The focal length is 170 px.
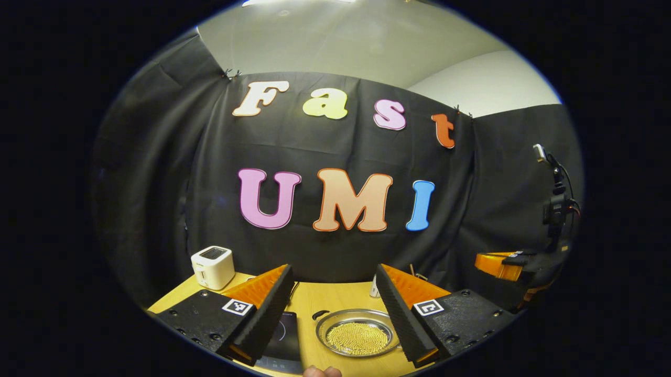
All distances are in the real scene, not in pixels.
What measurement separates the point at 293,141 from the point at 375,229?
1.997ft

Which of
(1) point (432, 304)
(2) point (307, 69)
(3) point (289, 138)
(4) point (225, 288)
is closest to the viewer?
(1) point (432, 304)

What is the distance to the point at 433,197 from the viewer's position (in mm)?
810

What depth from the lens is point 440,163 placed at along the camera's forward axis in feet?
2.686

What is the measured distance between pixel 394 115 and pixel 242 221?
1.012 meters

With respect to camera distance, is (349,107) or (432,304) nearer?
(432,304)

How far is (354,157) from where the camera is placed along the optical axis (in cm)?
77.1

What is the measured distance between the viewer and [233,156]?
71.0 cm

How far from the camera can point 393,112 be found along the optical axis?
81.1 centimetres

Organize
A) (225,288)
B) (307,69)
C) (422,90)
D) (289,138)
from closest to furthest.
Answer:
(225,288)
(289,138)
(422,90)
(307,69)

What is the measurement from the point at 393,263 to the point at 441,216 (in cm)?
40.0

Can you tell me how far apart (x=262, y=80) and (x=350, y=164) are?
819 millimetres

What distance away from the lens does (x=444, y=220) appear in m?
0.794

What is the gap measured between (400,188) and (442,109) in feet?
2.418

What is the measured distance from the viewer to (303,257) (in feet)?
2.374

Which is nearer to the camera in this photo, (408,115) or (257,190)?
(257,190)

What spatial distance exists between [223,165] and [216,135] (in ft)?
0.702

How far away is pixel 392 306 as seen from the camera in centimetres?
8.7

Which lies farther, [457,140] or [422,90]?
[422,90]

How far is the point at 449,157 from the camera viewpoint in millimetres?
820

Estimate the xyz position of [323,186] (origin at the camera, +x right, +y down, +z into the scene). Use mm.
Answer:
(-58, -26, 742)

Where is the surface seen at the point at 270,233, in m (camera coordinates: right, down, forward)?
(-0.304, 0.222, 0.716)

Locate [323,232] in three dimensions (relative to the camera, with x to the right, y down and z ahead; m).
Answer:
(-0.057, 0.211, 0.738)
